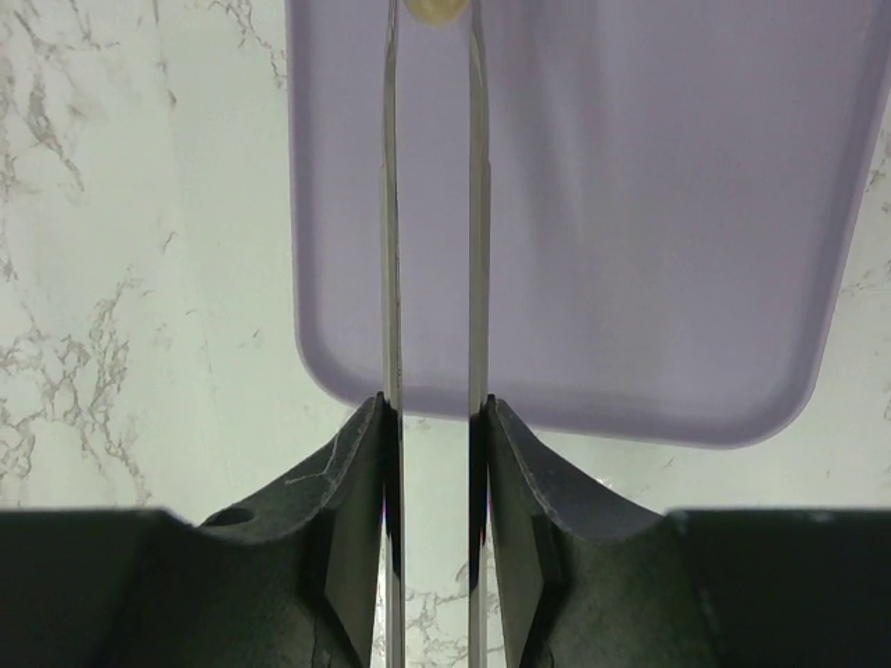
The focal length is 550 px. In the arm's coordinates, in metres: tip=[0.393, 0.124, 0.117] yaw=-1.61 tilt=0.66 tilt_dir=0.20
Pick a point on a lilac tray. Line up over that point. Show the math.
Lilac tray: at (682, 142)
Where the gripper would land: (479, 330)
Gap right in the image ~ 0.080 m
Gap up in the image ~ 0.078 m
Image right, in the arm's axes = (cos(yaw), sin(yaw)) = (cos(-1.61), sin(-1.61)) = (-0.039, -0.999)
Image up, in the arm's axes = (-sin(yaw), cos(yaw)) = (0.999, -0.039)
Move = gap right * image right + gap up * image up = 0.080 * (-0.039, -0.999) + 0.078 * (0.999, -0.039) = (0.075, -0.083) m
Target = tip + move = (0.393, 0.124) + (0.075, -0.083) = (0.468, 0.041) m
Length of the move = sqrt(0.075**2 + (-0.083)**2) = 0.112 m
Lined up already (within 0.02 m)? 0.112 >= 0.02, so no
